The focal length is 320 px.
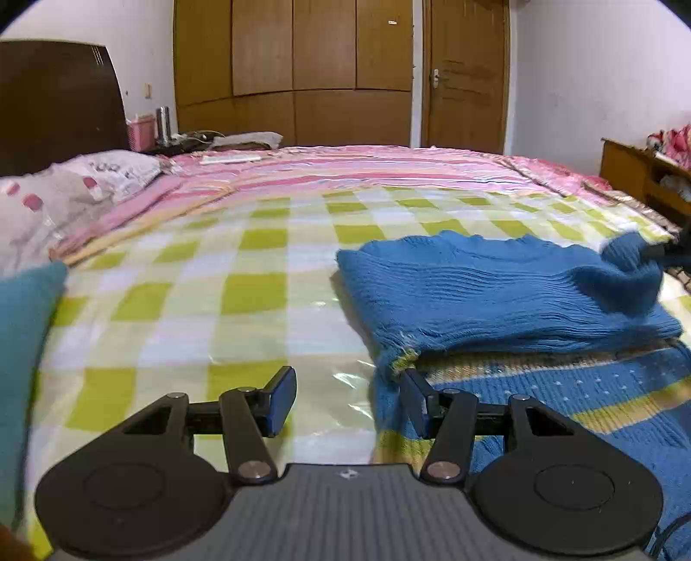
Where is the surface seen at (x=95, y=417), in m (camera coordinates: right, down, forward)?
(-0.166, 0.077, 0.153)

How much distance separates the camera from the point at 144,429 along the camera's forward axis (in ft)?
0.244

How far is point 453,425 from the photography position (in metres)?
0.078

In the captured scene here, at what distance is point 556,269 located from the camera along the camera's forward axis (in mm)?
288

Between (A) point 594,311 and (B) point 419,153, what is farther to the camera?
(B) point 419,153

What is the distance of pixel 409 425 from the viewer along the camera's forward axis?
155 millimetres

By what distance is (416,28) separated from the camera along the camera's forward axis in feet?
6.450

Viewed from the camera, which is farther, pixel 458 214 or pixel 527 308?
pixel 458 214

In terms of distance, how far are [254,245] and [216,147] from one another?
113.1 cm

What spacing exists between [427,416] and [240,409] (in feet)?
0.191

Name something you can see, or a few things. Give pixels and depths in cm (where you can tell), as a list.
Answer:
- spotted pillow (65, 194)
- wooden shelf (639, 173)
- blue knitted sweater (497, 298): 23.4 cm
- green-checked bedspread (259, 276): 28.5 cm
- teal cloth (22, 345)
- dark headboard (56, 99)

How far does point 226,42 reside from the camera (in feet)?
4.937

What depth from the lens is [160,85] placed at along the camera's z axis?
4.655ft

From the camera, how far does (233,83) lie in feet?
5.540

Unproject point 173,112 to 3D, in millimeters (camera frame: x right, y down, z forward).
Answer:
(-1198, -1291, 1700)

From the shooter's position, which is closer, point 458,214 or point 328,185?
point 458,214

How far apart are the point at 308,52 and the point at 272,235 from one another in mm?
2017

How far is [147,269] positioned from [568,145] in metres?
2.795
